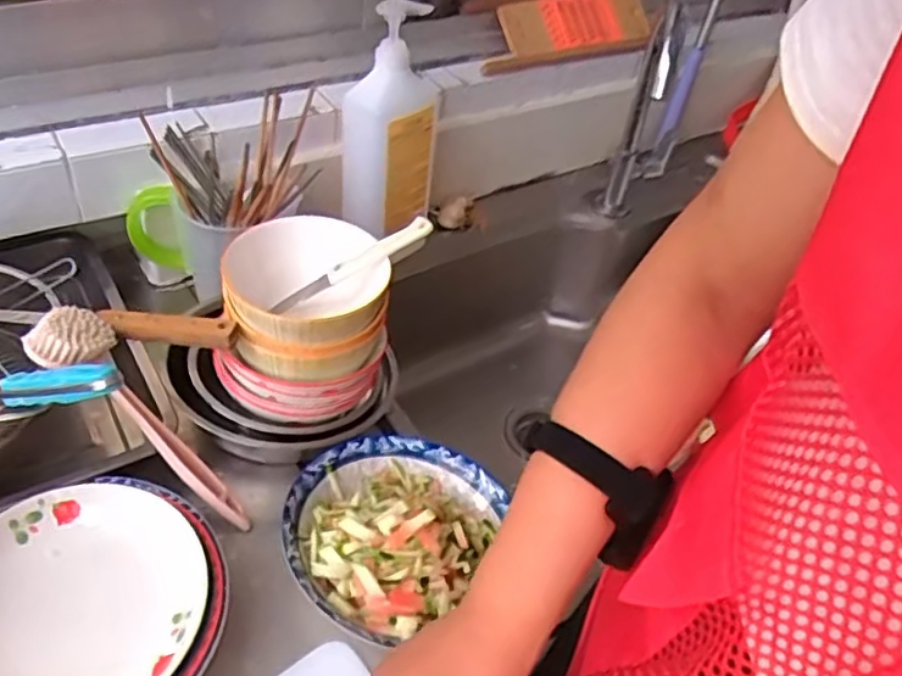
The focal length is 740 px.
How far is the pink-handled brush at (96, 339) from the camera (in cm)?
62.6
